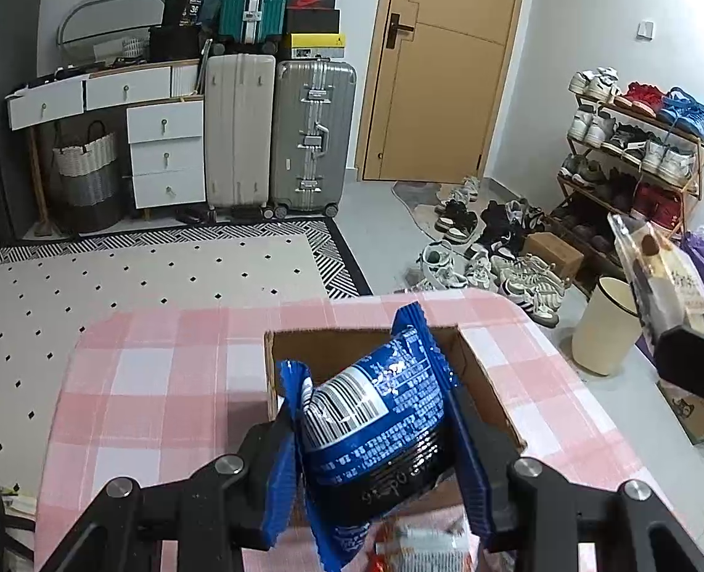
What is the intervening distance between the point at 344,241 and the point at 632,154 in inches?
54.38

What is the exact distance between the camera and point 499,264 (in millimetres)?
1633

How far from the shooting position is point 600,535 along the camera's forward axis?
5.7cm

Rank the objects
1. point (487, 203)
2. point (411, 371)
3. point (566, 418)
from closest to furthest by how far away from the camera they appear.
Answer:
point (411, 371), point (566, 418), point (487, 203)

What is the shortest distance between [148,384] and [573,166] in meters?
1.99

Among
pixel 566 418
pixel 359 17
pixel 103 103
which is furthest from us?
pixel 359 17

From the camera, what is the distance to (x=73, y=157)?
1358 millimetres

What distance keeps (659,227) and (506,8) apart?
1941 millimetres

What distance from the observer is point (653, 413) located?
1050 mm

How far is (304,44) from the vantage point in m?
1.53

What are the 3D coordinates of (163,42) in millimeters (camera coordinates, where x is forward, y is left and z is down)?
(1283, 857, -1077)

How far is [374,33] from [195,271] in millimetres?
1738

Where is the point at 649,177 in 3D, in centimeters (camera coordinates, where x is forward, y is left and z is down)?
(125.7, -130.5, -50.0)

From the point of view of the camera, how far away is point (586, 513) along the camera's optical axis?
59mm

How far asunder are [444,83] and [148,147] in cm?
189.7

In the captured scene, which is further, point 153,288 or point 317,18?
point 317,18

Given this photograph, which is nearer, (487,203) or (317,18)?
(317,18)

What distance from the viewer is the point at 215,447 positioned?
1.222 feet

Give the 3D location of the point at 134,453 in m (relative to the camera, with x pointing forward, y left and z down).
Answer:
(0.345, 0.247, 0.183)

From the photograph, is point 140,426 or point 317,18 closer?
point 140,426

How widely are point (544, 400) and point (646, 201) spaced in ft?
4.58

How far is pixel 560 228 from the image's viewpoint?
1.76 meters

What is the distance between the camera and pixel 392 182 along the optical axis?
8.375 feet
